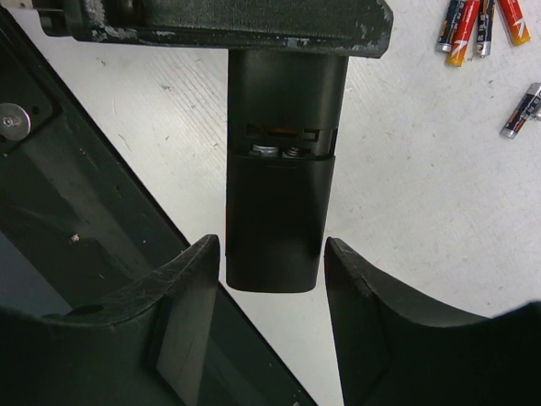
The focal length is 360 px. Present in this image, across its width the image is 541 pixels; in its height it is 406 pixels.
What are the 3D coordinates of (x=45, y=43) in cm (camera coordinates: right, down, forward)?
(-17.4, -12.3, 27.7)

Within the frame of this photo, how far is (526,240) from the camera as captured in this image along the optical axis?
0.976ft

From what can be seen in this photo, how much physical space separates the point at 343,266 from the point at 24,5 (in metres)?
0.100

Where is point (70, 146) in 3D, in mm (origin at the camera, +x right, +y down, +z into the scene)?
(-166, -47, 300)

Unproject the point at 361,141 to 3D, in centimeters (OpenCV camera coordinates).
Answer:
(7.2, -4.8, 28.3)

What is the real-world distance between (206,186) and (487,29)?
0.782ft

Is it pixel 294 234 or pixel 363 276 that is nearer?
pixel 363 276

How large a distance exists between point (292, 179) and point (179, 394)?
0.247ft

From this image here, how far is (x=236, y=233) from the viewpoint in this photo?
0.142m

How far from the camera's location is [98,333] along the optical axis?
0.160 ft

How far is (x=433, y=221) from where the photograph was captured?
0.980ft

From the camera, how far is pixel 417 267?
0.312 metres

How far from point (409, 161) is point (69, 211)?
29.1 cm

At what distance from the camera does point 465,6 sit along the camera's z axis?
0.242 m

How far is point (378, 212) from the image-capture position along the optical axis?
30.0 cm

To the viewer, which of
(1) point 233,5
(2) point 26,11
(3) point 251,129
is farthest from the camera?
(2) point 26,11

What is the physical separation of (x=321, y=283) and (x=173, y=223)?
0.142 meters

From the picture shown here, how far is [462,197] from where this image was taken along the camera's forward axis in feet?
0.953

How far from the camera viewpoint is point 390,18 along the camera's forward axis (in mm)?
101

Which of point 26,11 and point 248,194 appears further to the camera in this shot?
point 26,11

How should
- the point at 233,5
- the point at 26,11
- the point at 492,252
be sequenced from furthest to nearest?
the point at 492,252, the point at 26,11, the point at 233,5

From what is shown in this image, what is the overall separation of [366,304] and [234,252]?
0.074 m
